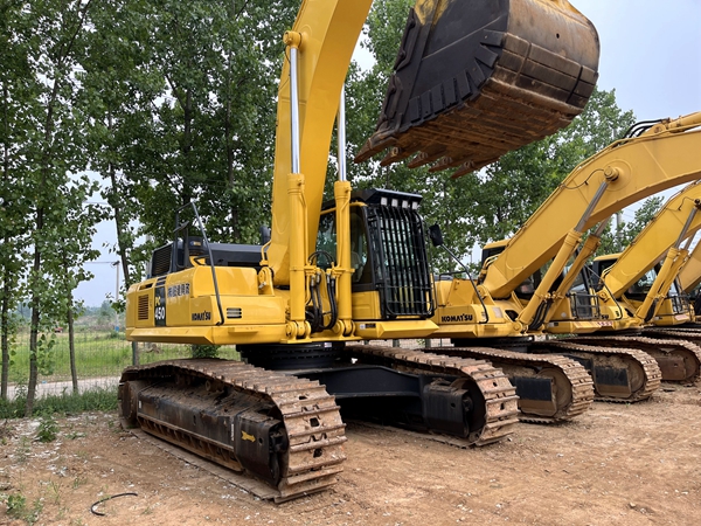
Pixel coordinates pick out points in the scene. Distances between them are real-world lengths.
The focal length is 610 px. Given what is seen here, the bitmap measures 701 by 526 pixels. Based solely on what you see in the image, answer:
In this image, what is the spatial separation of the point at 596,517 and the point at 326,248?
3949 millimetres

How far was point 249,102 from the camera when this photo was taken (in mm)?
12016

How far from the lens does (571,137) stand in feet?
90.5

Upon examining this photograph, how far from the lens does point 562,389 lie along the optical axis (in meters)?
7.93

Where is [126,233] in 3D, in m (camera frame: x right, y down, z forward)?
(-4.00, -0.53, 10.90)

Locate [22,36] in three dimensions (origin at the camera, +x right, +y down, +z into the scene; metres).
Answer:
(-5.01, -3.46, 9.32)

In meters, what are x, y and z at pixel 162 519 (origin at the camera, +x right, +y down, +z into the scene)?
(-1.40, 1.91, 4.54)

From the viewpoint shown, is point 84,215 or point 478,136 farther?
point 84,215

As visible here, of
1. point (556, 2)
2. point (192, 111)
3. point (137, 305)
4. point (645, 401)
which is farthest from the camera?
point (192, 111)

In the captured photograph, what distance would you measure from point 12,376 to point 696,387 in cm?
1534

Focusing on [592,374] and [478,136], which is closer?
[478,136]

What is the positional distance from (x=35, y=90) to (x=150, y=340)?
4509mm

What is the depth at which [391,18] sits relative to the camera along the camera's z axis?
17766mm

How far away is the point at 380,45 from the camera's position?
58.4 ft

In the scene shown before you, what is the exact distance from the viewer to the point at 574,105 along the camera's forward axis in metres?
5.77

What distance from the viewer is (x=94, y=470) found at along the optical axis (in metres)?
6.05

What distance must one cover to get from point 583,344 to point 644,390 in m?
1.70

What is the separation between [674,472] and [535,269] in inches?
201

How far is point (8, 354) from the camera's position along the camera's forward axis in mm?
9430

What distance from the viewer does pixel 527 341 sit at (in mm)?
9945

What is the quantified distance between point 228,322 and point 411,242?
7.52 feet

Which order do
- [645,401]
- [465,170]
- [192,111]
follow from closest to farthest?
[465,170], [645,401], [192,111]
